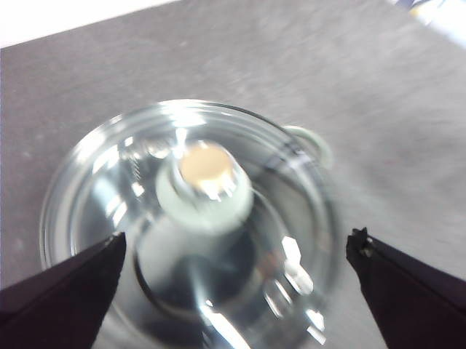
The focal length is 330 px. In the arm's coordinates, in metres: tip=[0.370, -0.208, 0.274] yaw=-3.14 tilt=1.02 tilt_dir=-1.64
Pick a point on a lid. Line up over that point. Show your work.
Lid: pixel (190, 219)
Going straight down, the gripper lands: below the picture
Offset right in the picture ≈ -0.026 m
Offset up in the picture ≈ 0.063 m
Picture right, in the arm's axes = (cos(yaw), sin(yaw)) = (cos(-3.14), sin(-3.14)) = (-1.000, -0.002)
Picture up, in the arm's axes = (-sin(yaw), cos(yaw)) = (0.002, -1.000)
Move = offset right × picture right + offset up × picture up = -0.026 × (-1.000, -0.002) + 0.063 × (0.002, -1.000) = (0.026, -0.063) m
New position = tip + move = (0.370, -0.208) + (0.026, -0.063) = (0.396, -0.271) m
Length of the move = √(0.026² + (-0.063)²) = 0.068 m
Lined up already (within 0.02 m)? 0.068 ≥ 0.02, so no
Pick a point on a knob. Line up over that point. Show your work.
Knob: pixel (205, 182)
Going straight down, the gripper lands: below the picture
Offset right in the picture ≈ -0.016 m
Offset up in the picture ≈ 0.076 m
Picture right, in the arm's axes = (cos(yaw), sin(yaw)) = (cos(-3.14), sin(-3.14)) = (-1.000, -0.002)
Picture up, in the arm's axes = (-sin(yaw), cos(yaw)) = (0.002, -1.000)
Move = offset right × picture right + offset up × picture up = -0.016 × (-1.000, -0.002) + 0.076 × (0.002, -1.000) = (0.016, -0.076) m
New position = tip + move = (0.370, -0.208) + (0.016, -0.076) = (0.386, -0.284) m
Length of the move = √(0.016² + (-0.076)²) = 0.078 m
Lined up already (within 0.02 m)? 0.078 ≥ 0.02, so no
